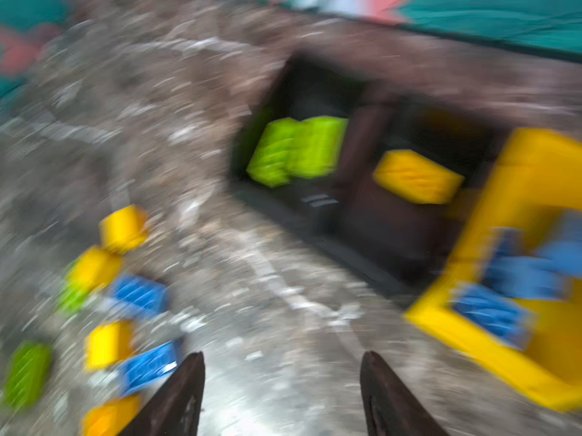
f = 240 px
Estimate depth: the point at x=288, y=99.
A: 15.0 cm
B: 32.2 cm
B: 32.2 cm
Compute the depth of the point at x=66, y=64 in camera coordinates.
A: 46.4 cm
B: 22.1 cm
A: 46.4 cm
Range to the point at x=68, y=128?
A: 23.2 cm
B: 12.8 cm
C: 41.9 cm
C: 41.9 cm
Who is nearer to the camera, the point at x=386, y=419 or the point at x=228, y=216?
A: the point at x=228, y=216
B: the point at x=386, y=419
B: the point at x=386, y=419
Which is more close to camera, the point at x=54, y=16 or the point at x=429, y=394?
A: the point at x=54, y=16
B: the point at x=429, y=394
B: the point at x=429, y=394
